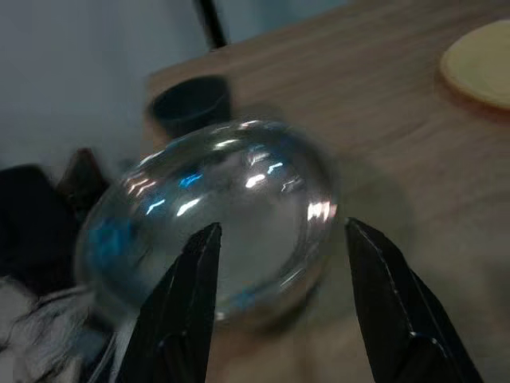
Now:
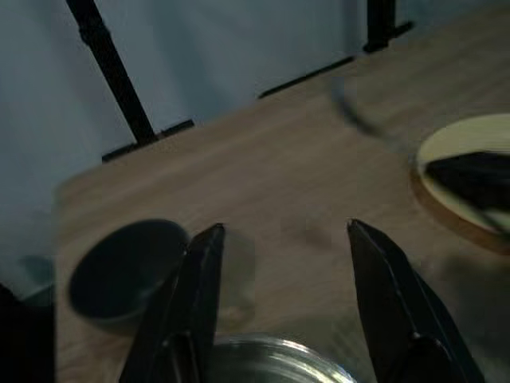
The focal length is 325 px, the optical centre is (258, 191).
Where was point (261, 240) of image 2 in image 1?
[298, 105]
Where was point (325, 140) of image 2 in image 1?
[378, 42]
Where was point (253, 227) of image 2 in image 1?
[295, 98]
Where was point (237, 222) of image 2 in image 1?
[284, 95]
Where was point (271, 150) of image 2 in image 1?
[327, 51]
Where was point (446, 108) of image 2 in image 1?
out of view
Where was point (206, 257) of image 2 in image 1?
on the gripper
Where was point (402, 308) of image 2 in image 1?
on the gripper
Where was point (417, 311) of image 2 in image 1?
on the gripper
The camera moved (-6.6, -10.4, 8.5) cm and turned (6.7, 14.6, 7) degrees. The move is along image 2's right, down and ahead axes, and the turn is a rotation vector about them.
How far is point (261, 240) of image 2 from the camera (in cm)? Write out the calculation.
In image 1: (298, 105)
Lens distortion: small
With the camera's turn undone = (298, 105) rotated by (-6.7, -14.6, -7) degrees = (207, 145)
Disparity in y = 145 − 240 = -95 px
Pixels from centre = 145 − 191 = -46 px
Depth = (focal length × move down − pixels from centre × move ahead) ÷ disparity = (325 × (-10.4) − (-46) × 8.5) ÷ (-95) = (-3380 − (-391)) ÷ (-95) = -2989 ÷ (-95) = 31.5 cm
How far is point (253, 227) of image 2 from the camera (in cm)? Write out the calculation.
In image 1: (295, 98)
Lens distortion: small
With the camera's turn undone = (295, 98) rotated by (-6.7, -14.6, -7) degrees = (203, 139)
Disparity in y = 139 − 227 = -88 px
Pixels from centre = 139 − 191 = -52 px
Depth = (focal length × move down − pixels from centre × move ahead) ÷ disparity = (325 × (-10.4) − (-52) × 8.5) ÷ (-88) = (-3380 − (-442)) ÷ (-88) = -2938 ÷ (-88) = 33.4 cm
